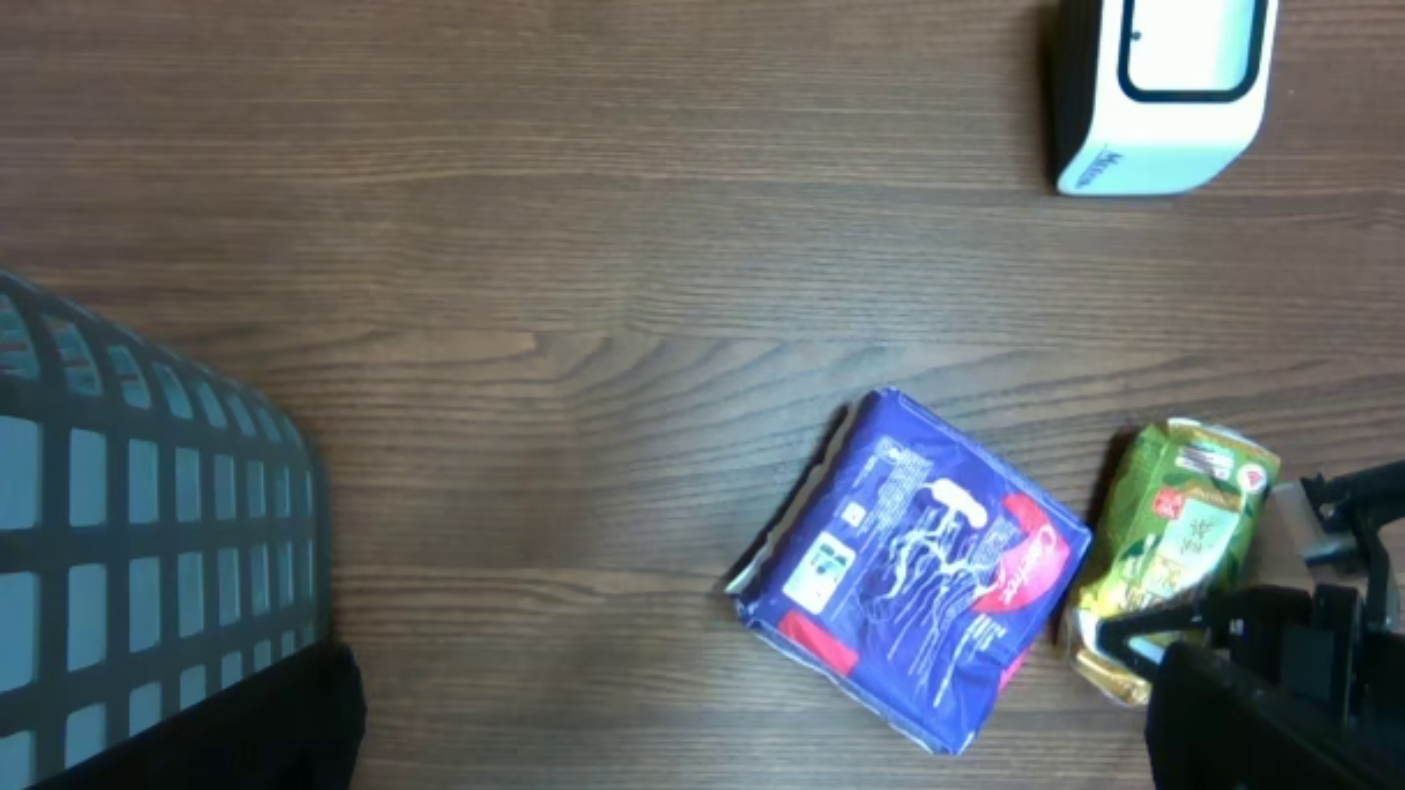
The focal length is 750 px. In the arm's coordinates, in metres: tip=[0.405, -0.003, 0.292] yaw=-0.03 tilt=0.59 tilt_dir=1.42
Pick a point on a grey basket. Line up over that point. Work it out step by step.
Grey basket: pixel (162, 474)
Spot straight below the gripper: (695, 559)
Error right in the image ≈ -0.168 m
Error up in the image ≈ 0.033 m
Image right, in the arm's axes = (cos(yaw), sin(yaw)) = (cos(-0.03), sin(-0.03)) = (1.000, -0.030)
Image up, in the arm's axes = (-sin(yaw), cos(yaw)) = (0.030, 1.000)
Move = error right * image right + error up * image up = -0.168 * (1.000, -0.030) + 0.033 * (0.030, 1.000) = (-0.167, 0.038) m
Goal = tip + move = (0.405, -0.003) + (-0.167, 0.038) = (0.238, 0.035) m
Length of the move = sqrt((-0.167)^2 + 0.038^2) = 0.171 m
Lined up before moving (within 0.02 m)? 0.171 >= 0.02, so no
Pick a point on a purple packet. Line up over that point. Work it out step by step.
Purple packet: pixel (902, 585)
Spot straight below the gripper: (695, 559)
Error right in the image ≈ 0.092 m
Error up in the image ≈ -0.008 m
Image right, in the arm's axes = (cos(yaw), sin(yaw)) = (cos(-0.03), sin(-0.03)) = (1.000, -0.030)
Image up, in the arm's axes = (-sin(yaw), cos(yaw)) = (0.030, 1.000)
Move = error right * image right + error up * image up = 0.092 * (1.000, -0.030) + (-0.008) * (0.030, 1.000) = (0.092, -0.011) m
Goal = tip + move = (0.405, -0.003) + (0.092, -0.011) = (0.497, -0.014) m
Length of the move = sqrt(0.092^2 + (-0.011)^2) = 0.093 m
Lined up before moving (within 0.02 m)? 0.093 >= 0.02, so no
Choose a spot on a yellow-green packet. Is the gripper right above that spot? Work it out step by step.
Yellow-green packet: pixel (1193, 474)
Spot straight below the gripper: (695, 559)
Error right in the image ≈ 0.247 m
Error up in the image ≈ 0.043 m
Image right, in the arm's axes = (cos(yaw), sin(yaw)) = (cos(-0.03), sin(-0.03)) = (1.000, -0.030)
Image up, in the arm's axes = (-sin(yaw), cos(yaw)) = (0.030, 1.000)
Move = error right * image right + error up * image up = 0.247 * (1.000, -0.030) + 0.043 * (0.030, 1.000) = (0.248, 0.036) m
Goal = tip + move = (0.405, -0.003) + (0.248, 0.036) = (0.653, 0.033) m
Length of the move = sqrt(0.248^2 + 0.036^2) = 0.251 m
Lined up (within 0.02 m)? 0.251 >= 0.02, so no
